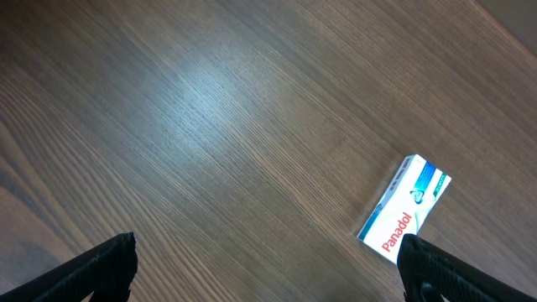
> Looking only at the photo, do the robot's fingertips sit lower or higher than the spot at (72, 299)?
higher
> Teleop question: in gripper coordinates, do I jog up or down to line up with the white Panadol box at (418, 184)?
down
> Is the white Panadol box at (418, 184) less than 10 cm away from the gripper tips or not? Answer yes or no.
no
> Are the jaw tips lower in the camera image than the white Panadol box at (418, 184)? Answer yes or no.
yes
